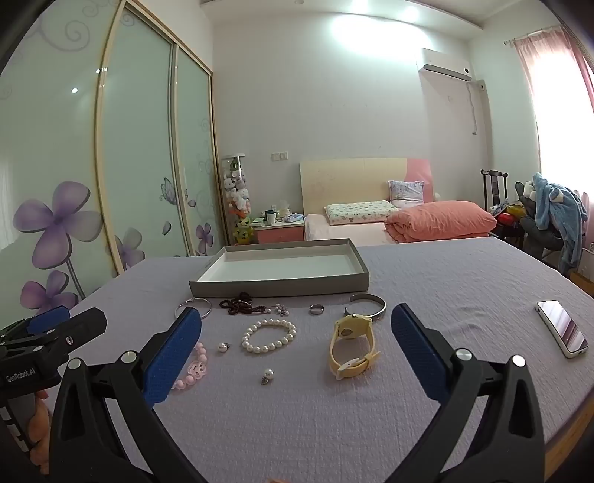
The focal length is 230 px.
What's nearer the camera in this picture, the spot at <352, 229> or the spot at <153, 318>?
A. the spot at <153, 318>
B. the spot at <352, 229>
Answer: A.
What's the distance from my viewpoint to the spot at <345, 310>?
A. 0.60 meters
B. 0.32 meters
Answer: B.
Guess how far the spot at <447, 107> is from the lens.
A. 5.14 meters
B. 2.01 meters
C. 3.22 meters
Answer: B.
Say the depth of the spot at <405, 86>.
A. 0.47 meters
B. 0.97 meters
C. 1.99 meters
Answer: C.
I'm wondering how far the spot at <447, 107> is from the spot at <276, 104>.
A. 0.91 meters
B. 1.38 meters
C. 2.09 meters
D. 3.17 meters
Answer: C.
